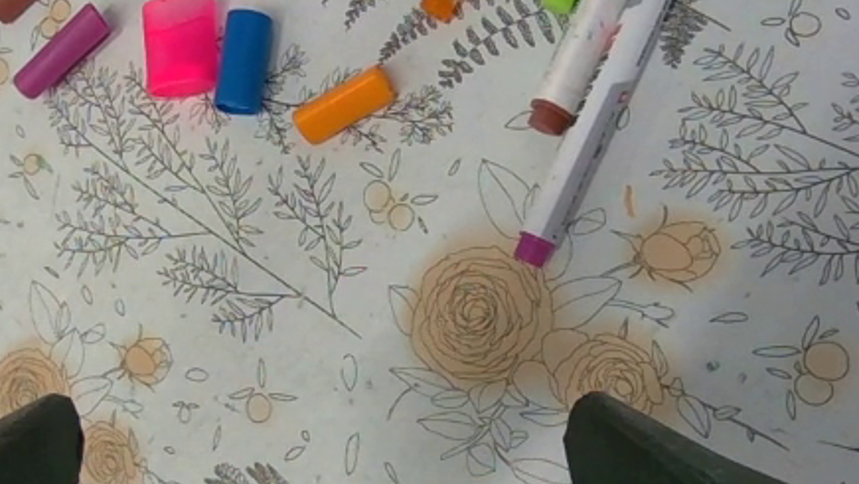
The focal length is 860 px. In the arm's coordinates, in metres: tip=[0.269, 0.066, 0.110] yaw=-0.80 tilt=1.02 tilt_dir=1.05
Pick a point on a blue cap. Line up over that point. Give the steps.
Blue cap: pixel (239, 95)
Where the gripper would land: (477, 399)
Offset right in the picture ≈ -0.071 m
Offset up in the picture ≈ 0.095 m
Picture right, in the arm's axes = (cos(yaw), sin(yaw)) = (cos(-0.80), sin(-0.80)) = (0.697, -0.717)
Picture up, in the arm's axes = (-sin(yaw), cos(yaw)) = (0.717, 0.697)
Move = offset right × picture right + offset up × picture up = -0.071 × (0.697, -0.717) + 0.095 × (0.717, 0.697) = (0.019, 0.117) m
New position = tip + move = (0.269, 0.066) + (0.019, 0.117) = (0.288, 0.183) m
Distance to move = √(0.019² + 0.117²) = 0.119 m
Already lined up (within 0.02 m)? 0.119 ≥ 0.02, so no
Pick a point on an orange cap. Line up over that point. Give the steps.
Orange cap: pixel (362, 95)
Where the gripper would land: (477, 399)
Offset right in the picture ≈ -0.030 m
Offset up in the picture ≈ 0.091 m
Picture right, in the arm's axes = (cos(yaw), sin(yaw)) = (cos(-0.80), sin(-0.80)) = (0.697, -0.717)
Picture up, in the arm's axes = (-sin(yaw), cos(yaw)) = (0.717, 0.697)
Move = offset right × picture right + offset up × picture up = -0.030 × (0.697, -0.717) + 0.091 × (0.717, 0.697) = (0.044, 0.085) m
New position = tip + move = (0.269, 0.066) + (0.044, 0.085) = (0.313, 0.151) m
Distance to move = √(0.044² + 0.085²) = 0.096 m
Already lined up (within 0.02 m)? 0.096 ≥ 0.02, so no
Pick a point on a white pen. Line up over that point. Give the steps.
White pen: pixel (581, 149)
Where the gripper would land: (477, 399)
Offset right in the picture ≈ 0.033 m
Offset up in the picture ≈ 0.067 m
Picture right, in the arm's axes = (cos(yaw), sin(yaw)) = (cos(-0.80), sin(-0.80)) = (0.697, -0.717)
Picture up, in the arm's axes = (-sin(yaw), cos(yaw)) = (0.717, 0.697)
Move = offset right × picture right + offset up × picture up = 0.033 × (0.697, -0.717) + 0.067 × (0.717, 0.697) = (0.071, 0.023) m
New position = tip + move = (0.269, 0.066) + (0.071, 0.023) = (0.340, 0.089) m
Distance to move = √(0.071² + 0.023²) = 0.075 m
Already lined up (within 0.02 m)? 0.075 ≥ 0.02, so no
